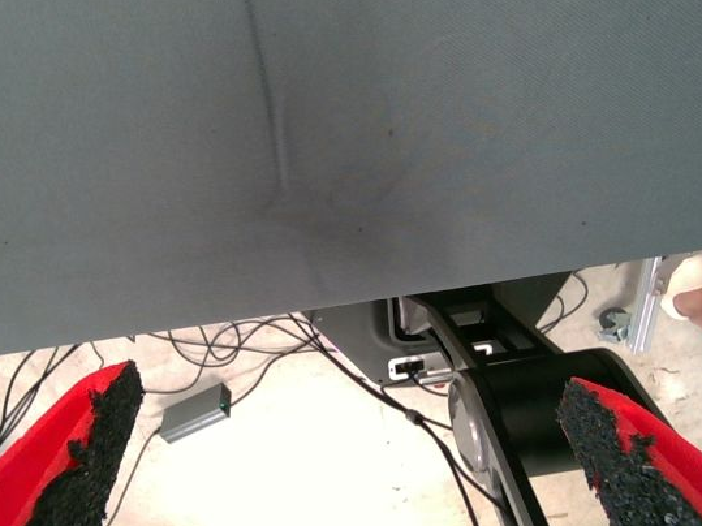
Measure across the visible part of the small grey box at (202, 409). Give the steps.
True span ≈ 22.7 cm
Edge pixels: (159, 430), (229, 397)
Span in pixels = √((229 − 159)² + (430 − 397)²) = 77 px
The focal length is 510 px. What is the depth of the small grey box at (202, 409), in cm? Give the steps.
Depth = focal length × true span ÷ span in pixels = 510 × 22.7 ÷ 77 = 150.4 cm
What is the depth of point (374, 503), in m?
1.829
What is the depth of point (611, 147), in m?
0.219
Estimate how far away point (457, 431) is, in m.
0.592
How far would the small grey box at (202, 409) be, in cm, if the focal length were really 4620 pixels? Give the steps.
Depth = focal length × true span ÷ span in pixels = 4620 × 22.7 ÷ 77 = 1362.0 cm
